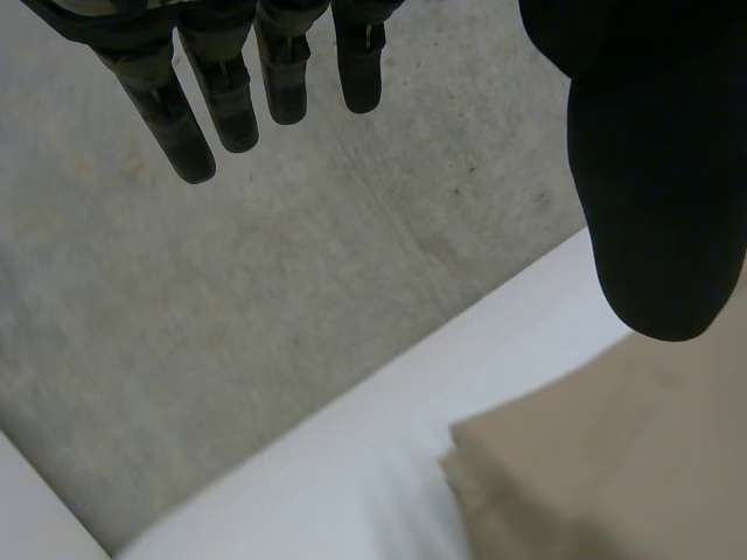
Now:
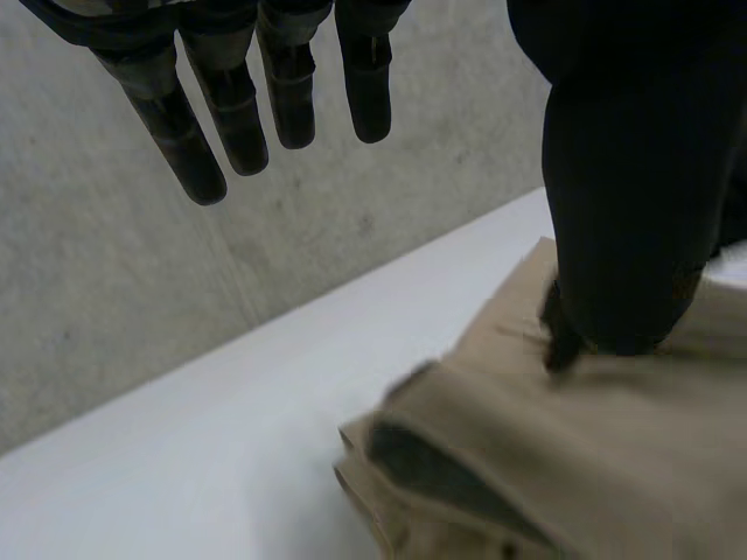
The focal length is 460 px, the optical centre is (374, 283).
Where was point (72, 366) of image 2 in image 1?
[303, 369]
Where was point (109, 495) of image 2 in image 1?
[370, 474]
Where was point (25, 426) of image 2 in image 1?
[274, 424]
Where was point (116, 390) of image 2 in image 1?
[340, 387]
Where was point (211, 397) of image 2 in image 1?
[433, 383]
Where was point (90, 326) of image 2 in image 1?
[312, 332]
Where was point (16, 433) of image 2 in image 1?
[269, 430]
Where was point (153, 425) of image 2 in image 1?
[386, 413]
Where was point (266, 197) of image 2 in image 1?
[445, 190]
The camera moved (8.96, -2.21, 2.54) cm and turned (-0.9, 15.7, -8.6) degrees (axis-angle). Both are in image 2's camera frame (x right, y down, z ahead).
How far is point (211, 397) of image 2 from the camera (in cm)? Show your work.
In image 1: (433, 383)
Lens distortion: small
Corrected for the turn = (433, 383) rotated by (0.9, -15.7, 8.6) degrees = (291, 374)
Disparity in x = 291 - 211 = 80 px
Pixels from centre = 291 - 374 = -83 px
Depth = (focal length * move right - pixels from centre * move ahead) / disparity = (460 * 8.96 - (-83) * 2.54) / 80 = (4121.6 - (-210.82)) / 80 = 4332.42 / 80 = 54.2 cm
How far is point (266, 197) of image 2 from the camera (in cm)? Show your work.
In image 1: (445, 190)
Lens distortion: small
Corrected for the turn = (445, 190) rotated by (0.9, -15.7, 8.6) degrees = (332, 185)
Disparity in x = 332 - 266 = 66 px
Pixels from centre = 332 - 374 = -42 px
Depth = (focal length * move right - pixels from centre * move ahead) / disparity = (460 * 8.96 - (-42) * 2.54) / 66 = (4121.6 - (-106.68)) / 66 = 4228.28 / 66 = 64.1 cm
